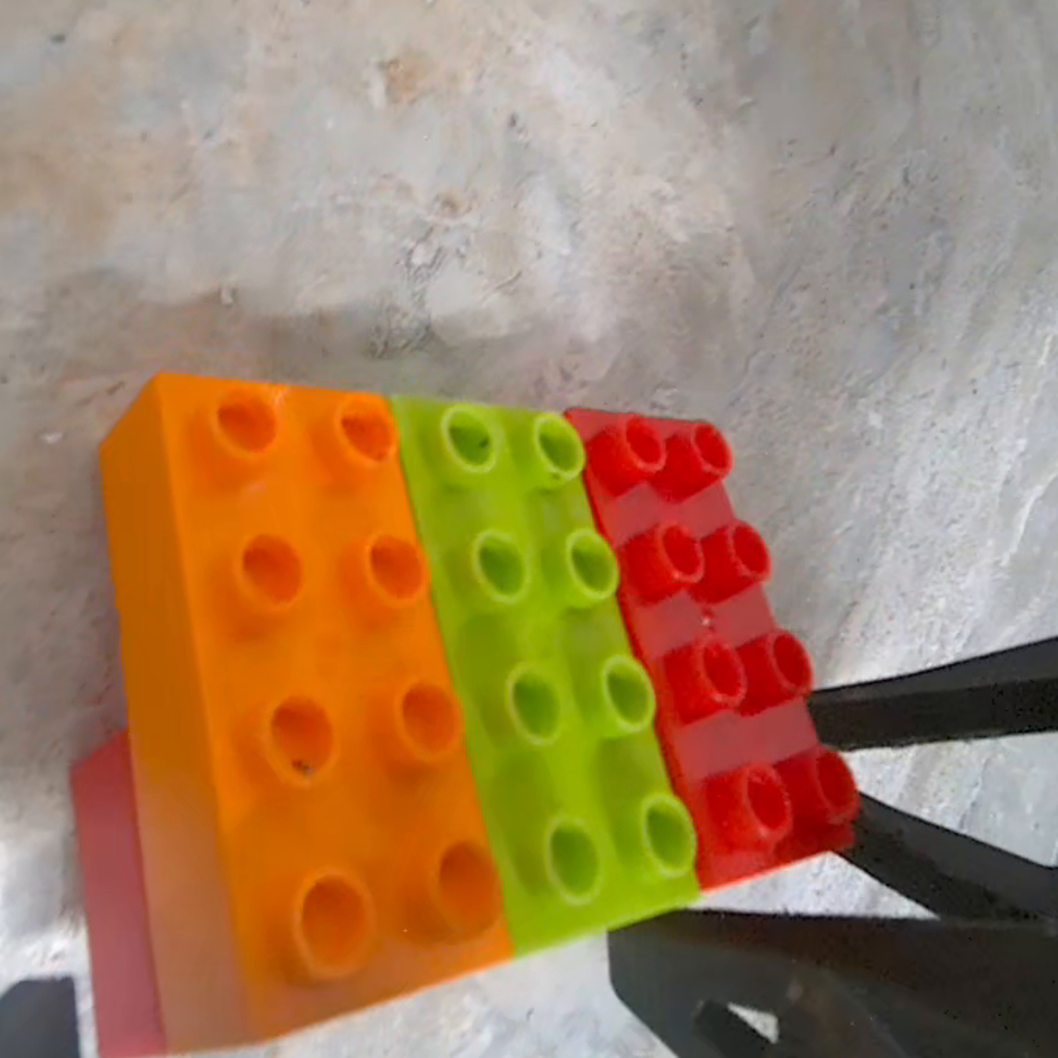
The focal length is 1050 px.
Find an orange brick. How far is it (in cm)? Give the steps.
Location: (303, 789)
Opposite edges: (130, 720), (446, 668)
Apparent size = sqrt((446 - 130)^2 + (720 - 668)^2) = 320 px
Physical size ≈ 3.3 cm
Depth = focal length * physical size / apparent size = 1050 * 3.3 / 320 = 10.8 cm
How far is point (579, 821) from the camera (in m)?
0.119
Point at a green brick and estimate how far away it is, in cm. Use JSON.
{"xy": [585, 816], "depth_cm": 12.1}
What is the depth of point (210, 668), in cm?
10.2
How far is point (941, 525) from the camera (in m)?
0.247
